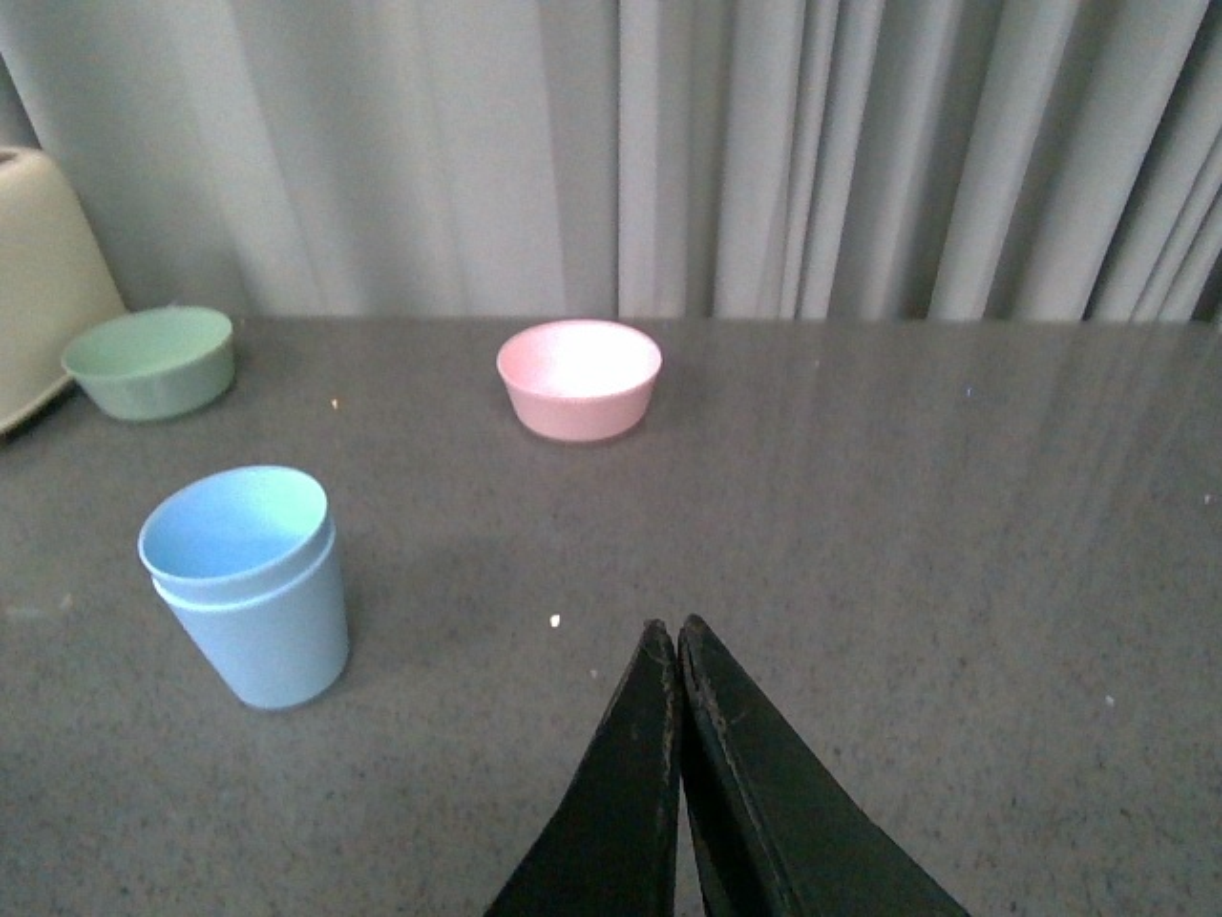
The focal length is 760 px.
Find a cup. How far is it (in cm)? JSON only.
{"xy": [239, 554], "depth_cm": 37.0}
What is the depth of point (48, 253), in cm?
60.1
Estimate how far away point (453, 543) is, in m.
0.462
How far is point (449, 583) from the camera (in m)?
0.433
